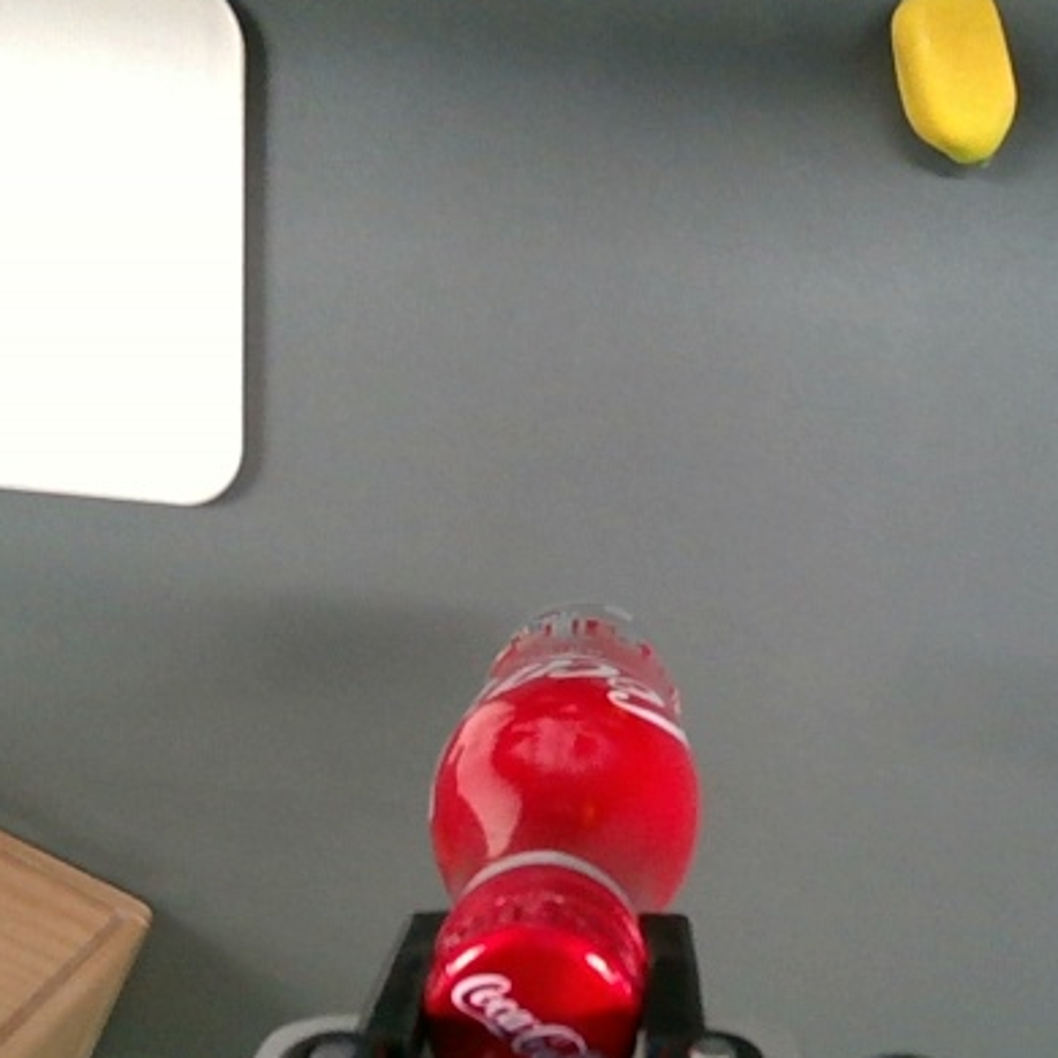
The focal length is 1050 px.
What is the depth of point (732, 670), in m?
0.590
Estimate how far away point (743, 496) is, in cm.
56.6
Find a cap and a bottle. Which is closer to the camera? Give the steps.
Cap: at (537, 985), depth: about 12.4 cm
Bottle: at (567, 773), depth: about 17.7 cm
Depths: 12.4 < 17.7
Closer: cap
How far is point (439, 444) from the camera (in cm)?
56.3
